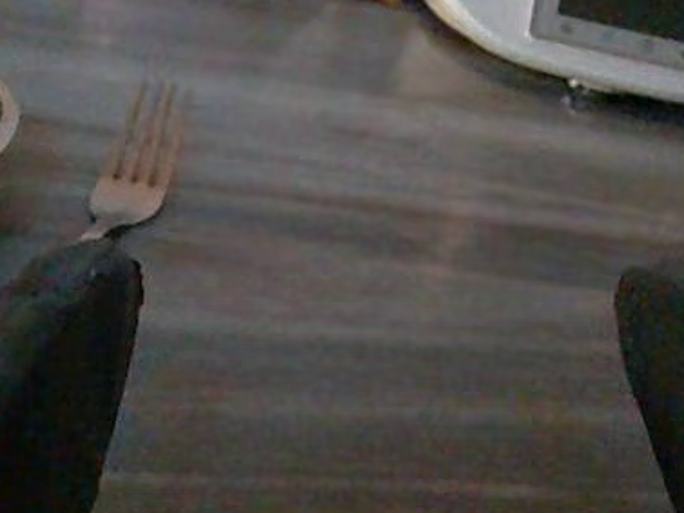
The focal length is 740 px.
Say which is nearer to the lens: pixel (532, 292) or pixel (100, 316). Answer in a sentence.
Of pixel (100, 316) and pixel (532, 292), the one nearer the lens is pixel (100, 316).
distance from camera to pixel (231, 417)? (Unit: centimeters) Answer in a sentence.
The camera's distance to pixel (231, 417) comes out to 17.7 cm.
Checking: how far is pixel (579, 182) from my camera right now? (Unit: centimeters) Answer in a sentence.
The camera sees pixel (579, 182) at a depth of 35.5 cm.
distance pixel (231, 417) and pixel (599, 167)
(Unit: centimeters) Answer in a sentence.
The distance separating pixel (231, 417) and pixel (599, 167) is roughly 26.8 cm.
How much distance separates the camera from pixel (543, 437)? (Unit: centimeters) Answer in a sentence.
The camera's distance to pixel (543, 437) comes out to 19.6 cm.
